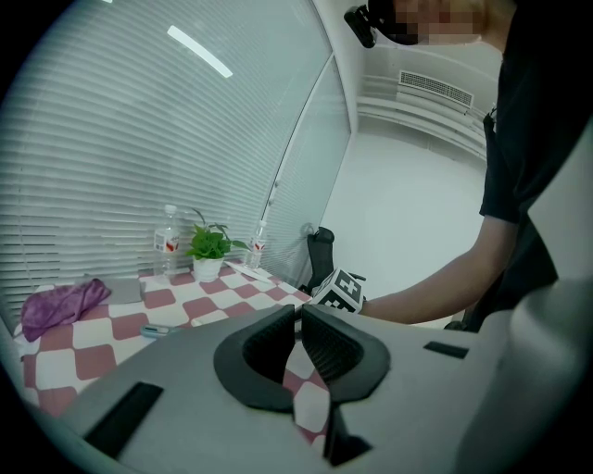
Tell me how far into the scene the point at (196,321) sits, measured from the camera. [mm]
258 mm
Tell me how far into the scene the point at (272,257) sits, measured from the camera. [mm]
1055 mm
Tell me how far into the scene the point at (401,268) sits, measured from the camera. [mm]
1499 mm
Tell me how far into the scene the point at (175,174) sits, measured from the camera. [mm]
329 mm
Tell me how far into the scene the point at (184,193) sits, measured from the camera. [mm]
378 mm
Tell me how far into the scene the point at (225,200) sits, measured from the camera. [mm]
532 mm
